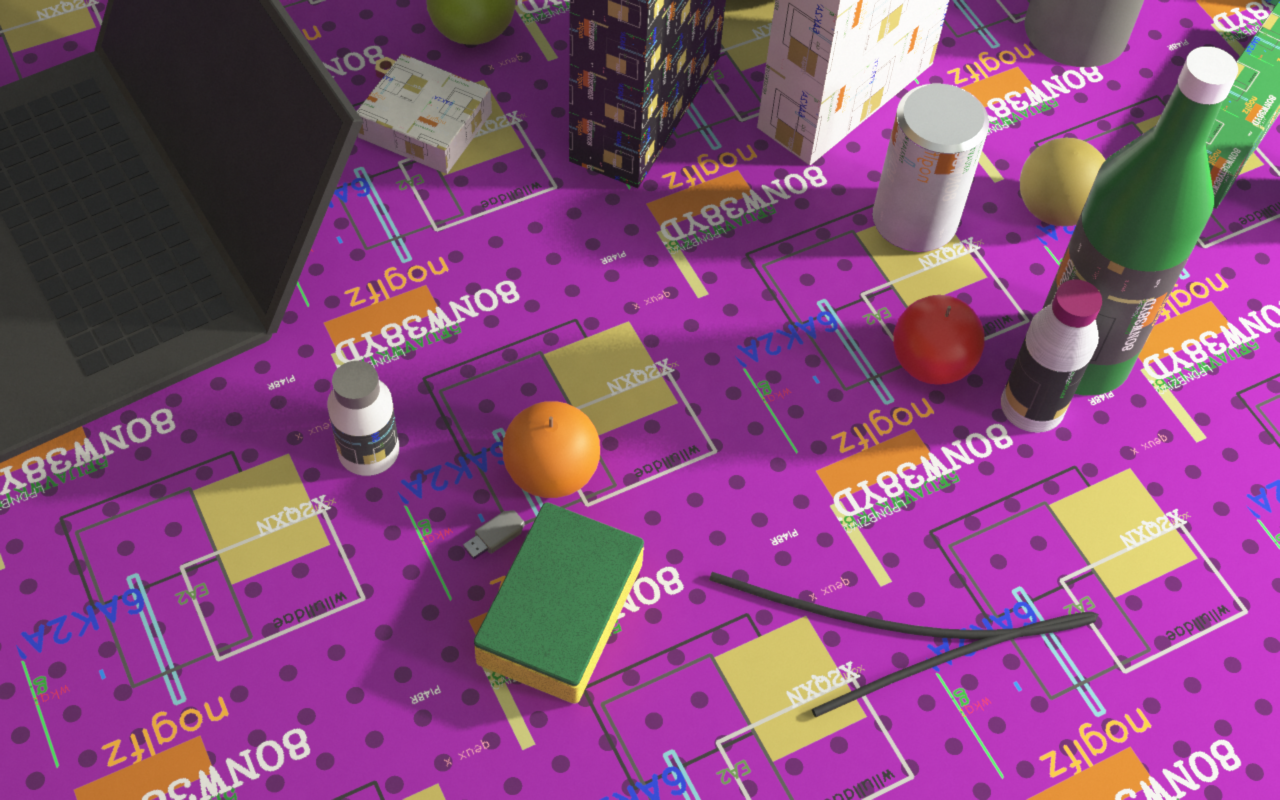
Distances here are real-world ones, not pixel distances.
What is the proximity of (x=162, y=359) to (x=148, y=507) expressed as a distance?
0.374 feet

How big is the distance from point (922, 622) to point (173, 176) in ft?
2.137

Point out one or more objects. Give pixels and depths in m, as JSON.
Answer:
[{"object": "bottle", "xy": [1053, 358], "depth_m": 1.135}]

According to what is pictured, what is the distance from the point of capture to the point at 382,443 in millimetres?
1145

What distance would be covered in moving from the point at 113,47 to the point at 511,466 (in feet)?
1.645

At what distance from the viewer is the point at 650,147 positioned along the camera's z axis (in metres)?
1.303

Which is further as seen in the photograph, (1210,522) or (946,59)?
(946,59)

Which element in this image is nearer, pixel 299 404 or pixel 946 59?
pixel 299 404

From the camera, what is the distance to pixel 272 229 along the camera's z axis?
1.191 metres

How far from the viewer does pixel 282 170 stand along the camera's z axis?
1170 millimetres

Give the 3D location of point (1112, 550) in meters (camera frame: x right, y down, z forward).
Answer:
(0.324, 0.103, 1.161)

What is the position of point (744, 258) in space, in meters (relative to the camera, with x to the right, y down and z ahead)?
(0.079, -0.107, 1.285)

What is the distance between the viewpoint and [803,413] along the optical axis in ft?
3.975

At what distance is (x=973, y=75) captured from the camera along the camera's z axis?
139.6 centimetres

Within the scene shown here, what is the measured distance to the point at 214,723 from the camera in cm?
107.0

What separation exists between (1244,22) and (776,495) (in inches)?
24.83

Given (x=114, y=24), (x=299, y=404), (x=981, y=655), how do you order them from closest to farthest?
(x=981, y=655)
(x=299, y=404)
(x=114, y=24)

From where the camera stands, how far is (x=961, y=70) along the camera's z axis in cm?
139.8
